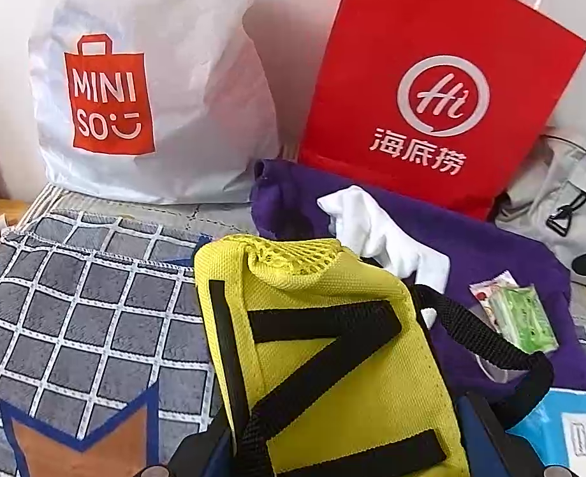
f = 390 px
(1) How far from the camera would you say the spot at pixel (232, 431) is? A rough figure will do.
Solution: Seen from the camera, the spot at pixel (232, 431) lies at a depth of 9 centimetres.
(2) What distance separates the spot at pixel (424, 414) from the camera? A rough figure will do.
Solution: The spot at pixel (424, 414) has a depth from the camera of 10 centimetres.
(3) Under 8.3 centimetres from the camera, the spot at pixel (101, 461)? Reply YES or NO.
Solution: NO.
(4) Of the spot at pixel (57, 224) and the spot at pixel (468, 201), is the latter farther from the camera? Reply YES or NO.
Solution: YES.
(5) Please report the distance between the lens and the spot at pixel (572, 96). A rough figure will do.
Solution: The distance from the camera to the spot at pixel (572, 96) is 41 centimetres.
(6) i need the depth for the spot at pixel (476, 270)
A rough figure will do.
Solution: The spot at pixel (476, 270) is at a depth of 40 centimetres.
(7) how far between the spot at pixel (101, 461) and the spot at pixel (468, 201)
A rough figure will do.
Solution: Measured point to point, the spot at pixel (101, 461) and the spot at pixel (468, 201) are 42 centimetres apart.
